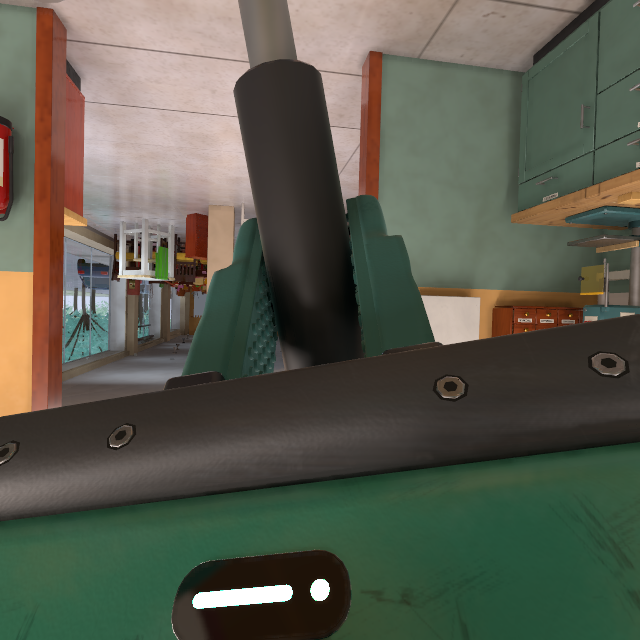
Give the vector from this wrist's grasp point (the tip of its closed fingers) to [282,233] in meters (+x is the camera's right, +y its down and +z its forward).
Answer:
(-0.008, 0.007, -0.035)

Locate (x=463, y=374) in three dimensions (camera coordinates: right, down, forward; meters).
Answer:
(0.021, 0.008, 0.061)

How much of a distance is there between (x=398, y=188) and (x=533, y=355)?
232.6 cm

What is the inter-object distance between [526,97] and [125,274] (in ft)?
20.489

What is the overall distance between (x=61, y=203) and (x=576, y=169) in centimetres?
235.8

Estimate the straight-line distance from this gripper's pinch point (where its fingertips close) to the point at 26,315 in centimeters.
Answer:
226.7

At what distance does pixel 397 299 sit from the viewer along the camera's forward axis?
96mm

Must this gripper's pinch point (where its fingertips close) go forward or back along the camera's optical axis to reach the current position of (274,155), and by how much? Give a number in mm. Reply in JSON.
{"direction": "back", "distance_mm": 36}

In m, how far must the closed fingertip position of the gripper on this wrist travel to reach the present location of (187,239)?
6.429

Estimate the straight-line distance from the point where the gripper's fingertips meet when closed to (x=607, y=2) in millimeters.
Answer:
2273

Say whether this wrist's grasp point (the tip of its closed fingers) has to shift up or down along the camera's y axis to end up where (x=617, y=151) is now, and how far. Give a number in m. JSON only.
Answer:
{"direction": "up", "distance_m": 0.603}

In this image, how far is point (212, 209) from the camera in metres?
5.556

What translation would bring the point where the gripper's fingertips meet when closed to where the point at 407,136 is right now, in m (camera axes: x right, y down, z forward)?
(0.463, -0.935, 2.097)

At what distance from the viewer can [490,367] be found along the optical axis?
0.061 metres

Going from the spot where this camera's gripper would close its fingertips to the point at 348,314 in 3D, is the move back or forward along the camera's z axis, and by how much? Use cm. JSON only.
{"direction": "back", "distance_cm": 3.2}

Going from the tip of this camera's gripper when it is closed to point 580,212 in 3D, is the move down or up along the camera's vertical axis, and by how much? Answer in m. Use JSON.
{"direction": "up", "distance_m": 0.461}

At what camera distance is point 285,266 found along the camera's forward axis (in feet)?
0.380

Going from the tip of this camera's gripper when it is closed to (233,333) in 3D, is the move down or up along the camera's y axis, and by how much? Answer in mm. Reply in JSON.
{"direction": "down", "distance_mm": 34}

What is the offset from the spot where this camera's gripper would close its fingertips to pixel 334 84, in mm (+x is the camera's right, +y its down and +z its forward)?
(88, -1364, 2378)

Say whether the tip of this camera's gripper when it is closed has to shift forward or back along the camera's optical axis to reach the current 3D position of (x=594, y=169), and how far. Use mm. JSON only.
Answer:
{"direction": "forward", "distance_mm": 1561}
